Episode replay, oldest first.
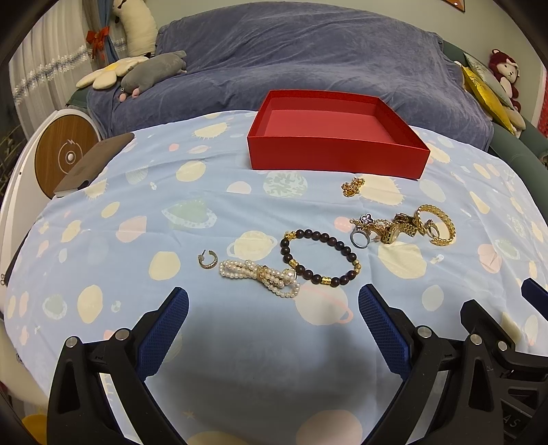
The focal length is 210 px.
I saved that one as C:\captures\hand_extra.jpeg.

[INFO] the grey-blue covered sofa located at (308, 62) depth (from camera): 83.1 centimetres
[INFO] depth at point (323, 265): 17.9 centimetres
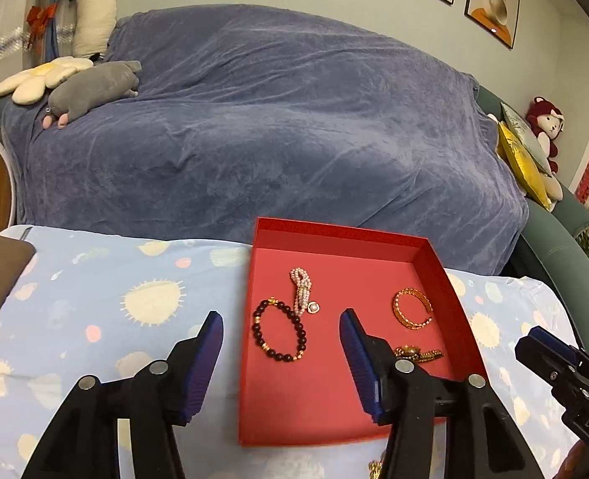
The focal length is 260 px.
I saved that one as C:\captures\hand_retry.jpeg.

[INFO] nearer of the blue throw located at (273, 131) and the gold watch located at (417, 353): The gold watch
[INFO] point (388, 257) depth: 35.1 centimetres
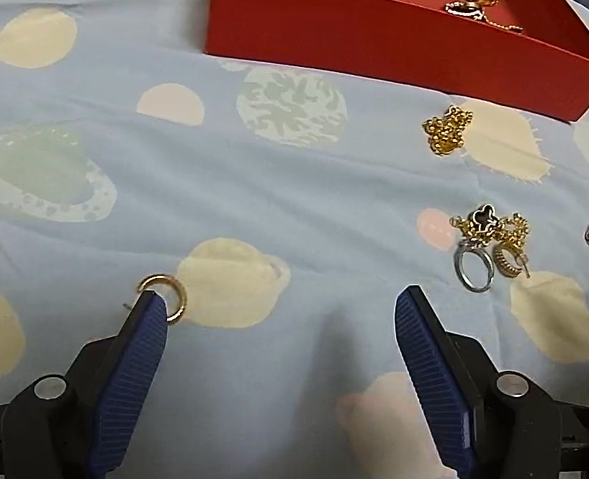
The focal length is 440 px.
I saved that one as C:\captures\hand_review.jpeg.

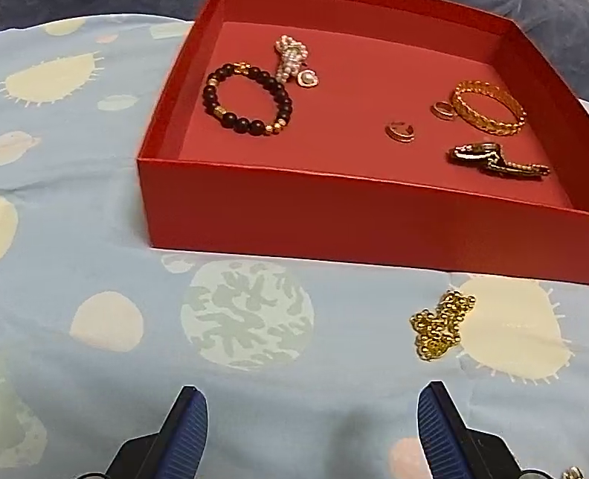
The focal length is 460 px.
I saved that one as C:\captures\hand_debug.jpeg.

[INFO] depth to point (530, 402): 16.7 centimetres
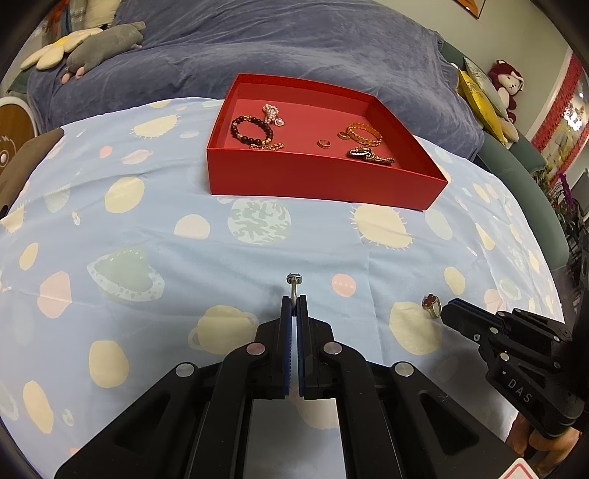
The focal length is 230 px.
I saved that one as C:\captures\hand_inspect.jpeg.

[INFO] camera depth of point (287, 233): 18.3 centimetres
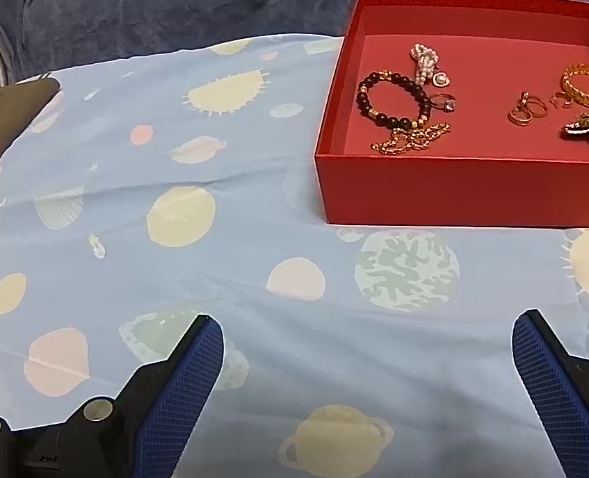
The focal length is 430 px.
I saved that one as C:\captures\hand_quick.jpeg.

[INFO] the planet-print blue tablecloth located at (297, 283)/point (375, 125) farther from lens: Point (375, 125)
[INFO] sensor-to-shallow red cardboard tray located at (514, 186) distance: 18.8 centimetres
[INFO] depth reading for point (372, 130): 28.0 centimetres
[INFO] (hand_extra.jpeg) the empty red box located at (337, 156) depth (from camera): 24.0 centimetres
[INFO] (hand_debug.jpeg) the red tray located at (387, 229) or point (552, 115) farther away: Point (552, 115)
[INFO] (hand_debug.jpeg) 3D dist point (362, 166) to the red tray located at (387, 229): 7.3 centimetres
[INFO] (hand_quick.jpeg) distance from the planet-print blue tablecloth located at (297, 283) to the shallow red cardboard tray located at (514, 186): 11.8 centimetres
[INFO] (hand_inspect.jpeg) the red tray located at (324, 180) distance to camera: 19.1 centimetres
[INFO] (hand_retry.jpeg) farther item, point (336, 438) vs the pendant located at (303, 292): The pendant located at (303, 292)
